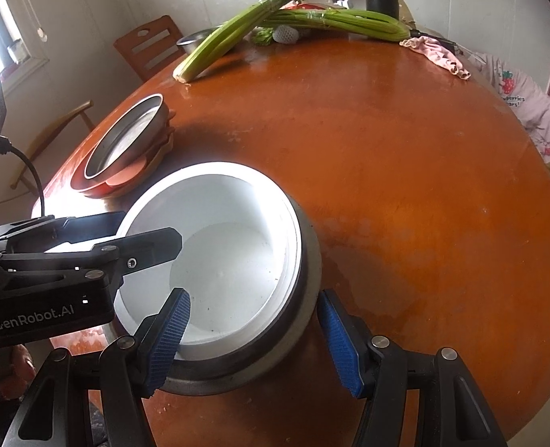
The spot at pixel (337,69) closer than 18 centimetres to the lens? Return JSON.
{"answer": false}
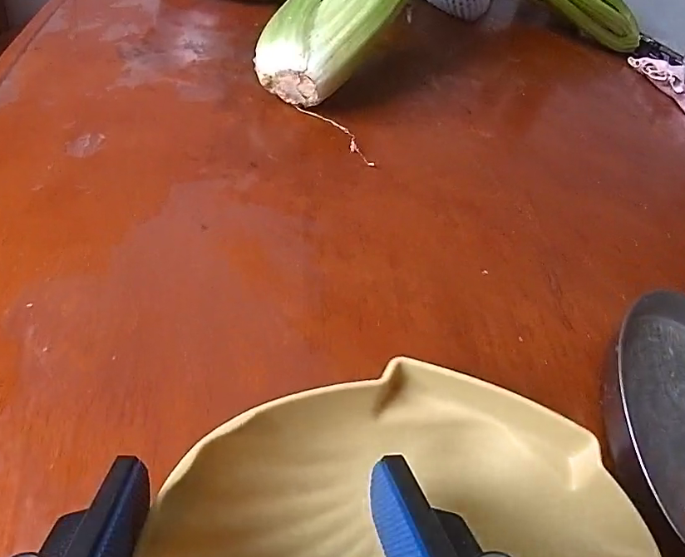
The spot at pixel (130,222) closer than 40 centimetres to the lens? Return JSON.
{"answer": true}
